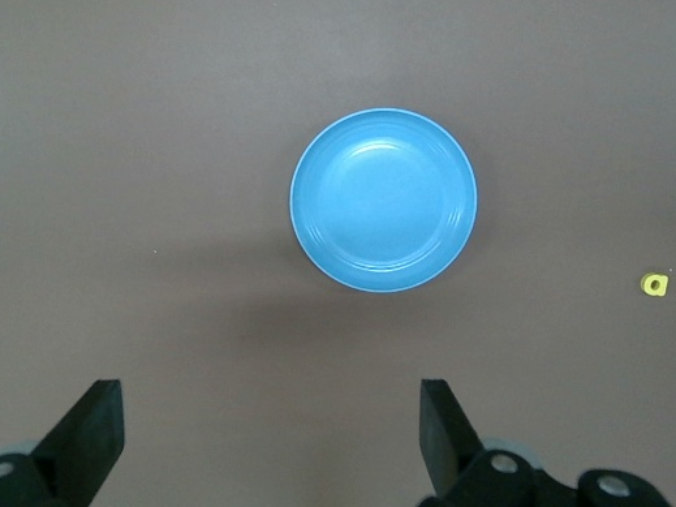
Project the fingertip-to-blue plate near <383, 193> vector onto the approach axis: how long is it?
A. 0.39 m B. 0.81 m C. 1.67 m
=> A
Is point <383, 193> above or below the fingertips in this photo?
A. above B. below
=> A
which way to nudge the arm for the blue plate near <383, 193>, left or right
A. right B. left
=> A
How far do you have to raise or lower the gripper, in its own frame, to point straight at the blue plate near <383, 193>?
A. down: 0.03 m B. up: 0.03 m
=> B
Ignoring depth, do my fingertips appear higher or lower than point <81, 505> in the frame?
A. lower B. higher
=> B
